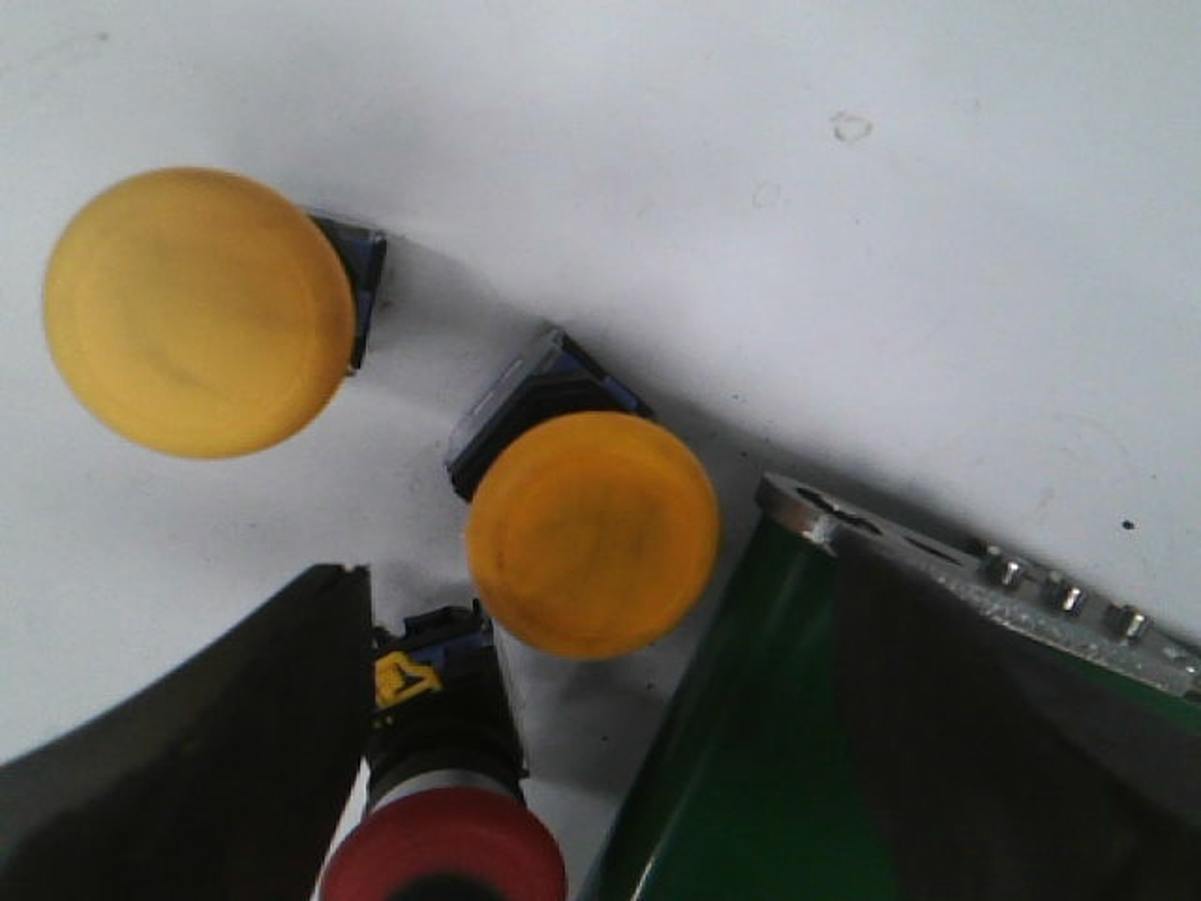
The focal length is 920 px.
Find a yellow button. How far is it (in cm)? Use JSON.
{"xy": [201, 308], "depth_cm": 12.1}
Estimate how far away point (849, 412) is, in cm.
22.0
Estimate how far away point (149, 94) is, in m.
0.182
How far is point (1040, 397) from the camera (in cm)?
22.8
